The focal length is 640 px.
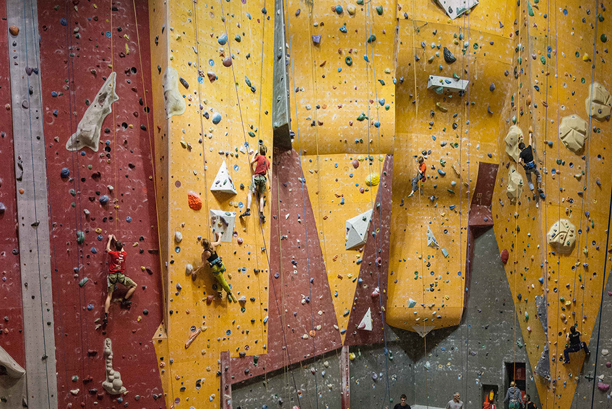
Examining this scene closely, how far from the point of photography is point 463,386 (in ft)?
40.4

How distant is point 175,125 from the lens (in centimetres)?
846

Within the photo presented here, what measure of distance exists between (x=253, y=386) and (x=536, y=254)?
5383mm

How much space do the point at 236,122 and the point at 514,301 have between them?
6.18 meters

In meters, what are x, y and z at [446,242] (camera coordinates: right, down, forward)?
(2.62, 0.71, 12.09)

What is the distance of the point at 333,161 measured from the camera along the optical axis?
11025 mm

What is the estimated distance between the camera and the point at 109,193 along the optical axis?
8218 mm

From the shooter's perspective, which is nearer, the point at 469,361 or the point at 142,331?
the point at 142,331

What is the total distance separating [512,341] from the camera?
11.9 meters

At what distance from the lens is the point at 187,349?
8498 mm

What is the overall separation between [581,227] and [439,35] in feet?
13.3

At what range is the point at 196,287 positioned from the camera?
28.3ft

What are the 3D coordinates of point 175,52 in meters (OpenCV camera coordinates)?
(-1.77, -2.05, 8.55)

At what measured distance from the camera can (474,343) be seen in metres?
12.3

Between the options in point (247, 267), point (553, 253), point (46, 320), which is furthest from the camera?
point (553, 253)

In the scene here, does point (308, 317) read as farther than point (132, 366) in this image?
Yes

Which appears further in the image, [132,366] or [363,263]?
[363,263]

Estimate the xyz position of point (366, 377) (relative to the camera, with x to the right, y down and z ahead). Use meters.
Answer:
(1.08, 3.12, 11.55)

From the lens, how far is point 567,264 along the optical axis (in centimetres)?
1100

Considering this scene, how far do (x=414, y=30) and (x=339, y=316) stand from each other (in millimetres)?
5091

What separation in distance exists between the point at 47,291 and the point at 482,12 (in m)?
8.54

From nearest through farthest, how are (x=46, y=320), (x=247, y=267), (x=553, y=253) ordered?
(x=46, y=320)
(x=247, y=267)
(x=553, y=253)

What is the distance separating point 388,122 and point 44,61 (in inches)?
226
